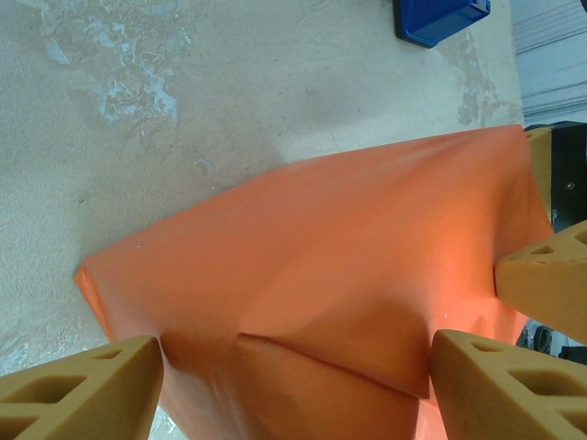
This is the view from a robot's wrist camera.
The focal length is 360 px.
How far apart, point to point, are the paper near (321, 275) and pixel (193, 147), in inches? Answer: 6.3 in
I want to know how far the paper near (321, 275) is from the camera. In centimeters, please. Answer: 7.8 cm
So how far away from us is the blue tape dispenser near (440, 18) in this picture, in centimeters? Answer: 31.7 cm
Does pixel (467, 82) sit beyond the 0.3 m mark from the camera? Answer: yes
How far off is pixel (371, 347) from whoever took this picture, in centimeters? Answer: 7.6 cm
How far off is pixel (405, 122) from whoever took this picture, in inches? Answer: 14.0 in
